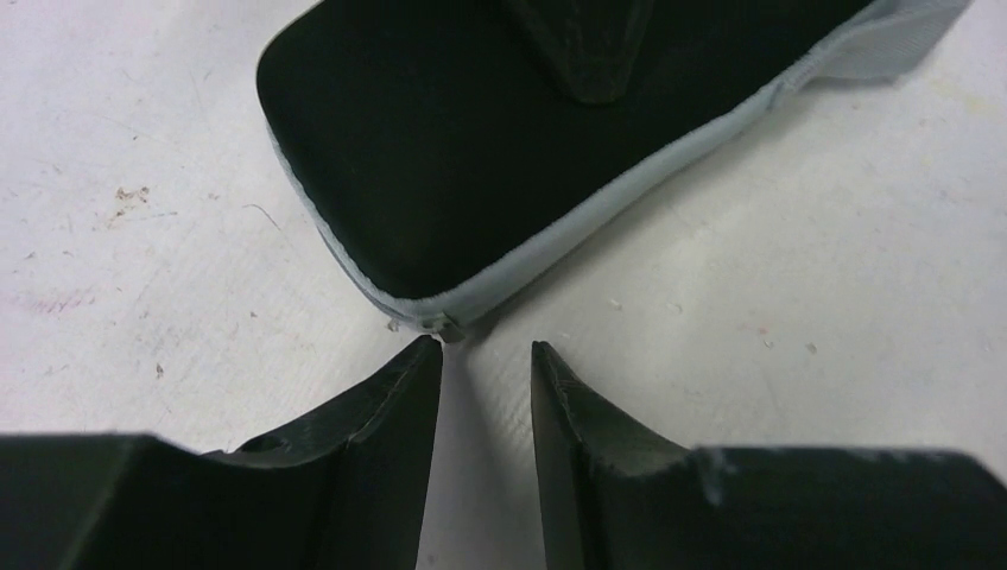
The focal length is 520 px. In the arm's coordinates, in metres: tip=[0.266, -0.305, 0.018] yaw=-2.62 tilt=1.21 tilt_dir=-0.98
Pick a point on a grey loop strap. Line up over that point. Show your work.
Grey loop strap: at (882, 42)
Going straight down, the gripper lands at: (488, 355)
Gap right in the image ≈ 0.117 m
Gap up in the image ≈ 0.083 m
Image right, in the arm's axes = (cos(yaw), sin(yaw)) = (cos(-2.62), sin(-2.62)) = (-0.867, -0.498)
Image up, in the arm's axes = (-sin(yaw), cos(yaw)) = (0.498, -0.867)
Move = gap right × image right + gap up × image up = 0.117 × (-0.867, -0.498) + 0.083 × (0.498, -0.867) = (-0.060, -0.130) m
Goal = tip + move = (0.266, -0.305) + (-0.060, -0.130) = (0.206, -0.435) m
Length of the move = √((-0.060)² + (-0.130)²) = 0.143 m
Lined up to begin with (within 0.02 m)? 0.143 ≥ 0.02, so no
